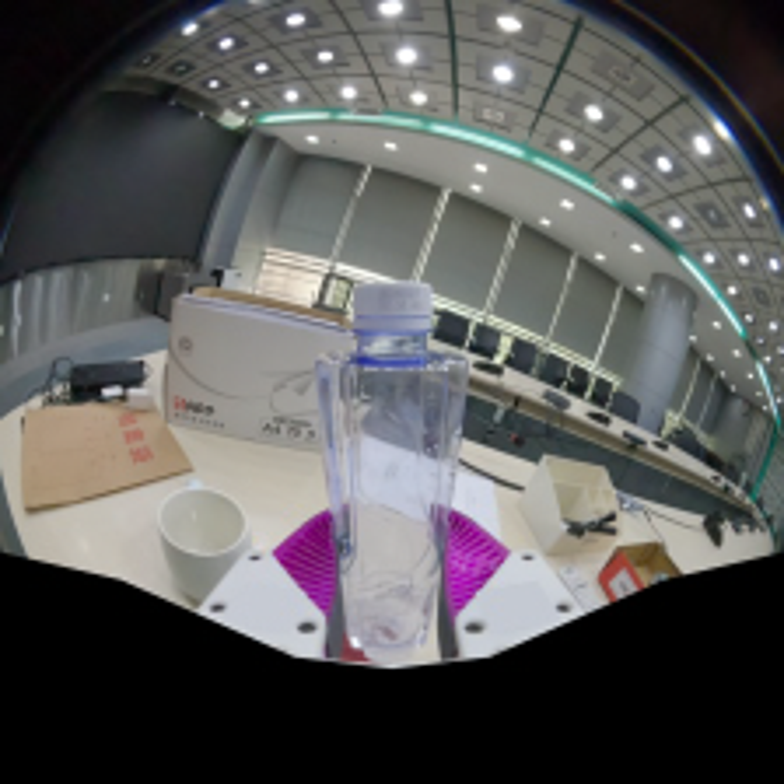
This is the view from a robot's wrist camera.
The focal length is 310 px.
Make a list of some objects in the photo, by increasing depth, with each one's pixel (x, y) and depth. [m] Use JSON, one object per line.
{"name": "white cup", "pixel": [201, 530], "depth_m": 0.241}
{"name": "white cardboard box", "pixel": [236, 369], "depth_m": 0.433}
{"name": "white open box", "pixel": [558, 488], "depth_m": 0.524}
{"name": "black electronic device", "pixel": [495, 369], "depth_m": 2.067}
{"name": "black chair", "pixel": [628, 407], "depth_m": 2.824}
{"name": "black chair", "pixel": [453, 327], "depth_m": 4.749}
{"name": "black chair", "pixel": [554, 372], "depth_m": 4.848}
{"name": "black chair", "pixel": [484, 341], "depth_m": 5.016}
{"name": "black chair", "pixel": [519, 358], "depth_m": 5.050}
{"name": "black chair", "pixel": [575, 383], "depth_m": 5.223}
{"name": "black chair", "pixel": [603, 390], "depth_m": 5.370}

